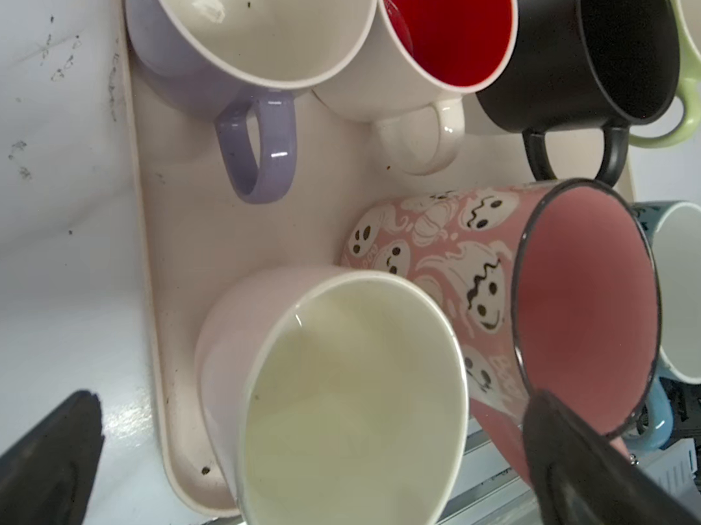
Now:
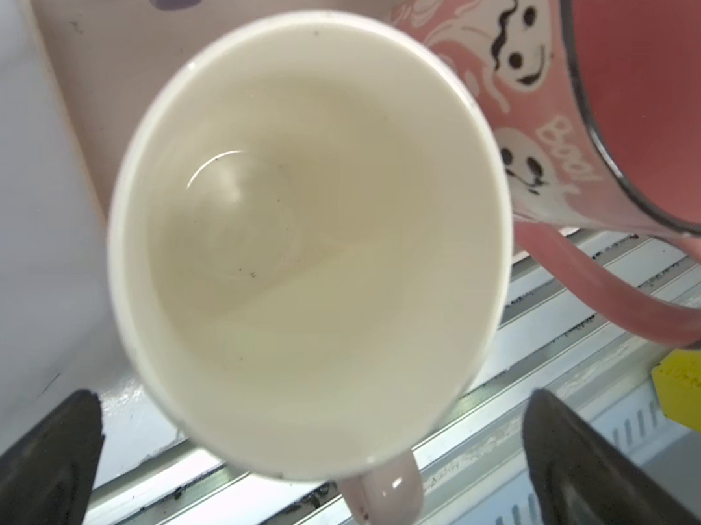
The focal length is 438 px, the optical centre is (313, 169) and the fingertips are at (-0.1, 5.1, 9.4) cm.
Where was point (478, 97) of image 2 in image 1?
[455, 320]
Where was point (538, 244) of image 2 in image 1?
[479, 410]
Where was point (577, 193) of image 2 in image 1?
[510, 401]
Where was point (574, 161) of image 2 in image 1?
[510, 384]
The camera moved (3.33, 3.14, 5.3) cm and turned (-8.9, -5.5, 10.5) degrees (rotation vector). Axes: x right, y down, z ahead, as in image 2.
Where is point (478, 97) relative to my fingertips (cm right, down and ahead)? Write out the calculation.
Match in image 1: (455, 320)
Lens distortion: small, but non-square pixels can throw off triangulation
Depth by eye ~ 10.6 cm
Right of the camera = (x - centre x) * depth / focal length = (478 - 313) * 10.6 / 438 = 4.0 cm
Down from the camera = (y - centre y) * depth / focal length = (97 - 169) * 10.6 / 438 = -1.7 cm
From the fingertips = (right, down, depth) - fingertips = (4.0, -1.7, 10.6) - (-0.1, 5.1, 9.4) = (4.1, -6.8, 1.2) cm
Would the fingertips close on that exact spot? no
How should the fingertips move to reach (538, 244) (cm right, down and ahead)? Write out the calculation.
Match in image 1: (479, 410)
Lens distortion: small, but non-square pixels can throw off triangulation
Depth by eye ~ 16.1 cm
Right of the camera ~ 8.3 cm
Down from the camera ~ 2.6 cm
From the fingertips = (right, down, depth) - fingertips = (8.3, 2.6, 16.1) - (-0.1, 5.1, 9.4) = (8.4, -2.5, 6.7) cm
Would the fingertips close on that exact spot? no
